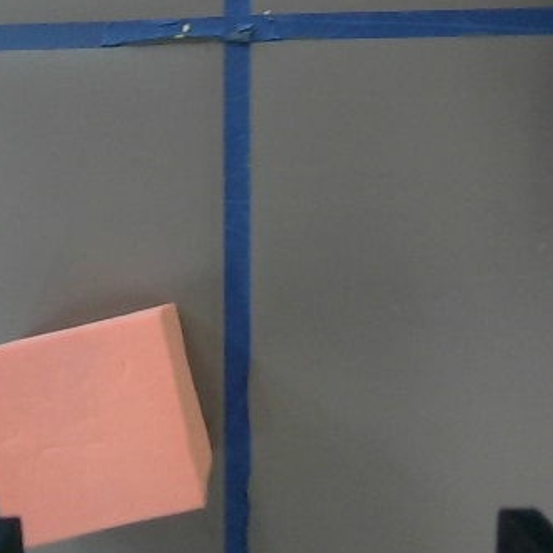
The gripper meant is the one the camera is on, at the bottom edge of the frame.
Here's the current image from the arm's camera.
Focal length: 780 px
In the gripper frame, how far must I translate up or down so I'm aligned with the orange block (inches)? Jog 0.1 inches up.
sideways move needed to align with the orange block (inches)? Estimate: 1.8 inches left.
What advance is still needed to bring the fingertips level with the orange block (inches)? Still 2.8 inches.
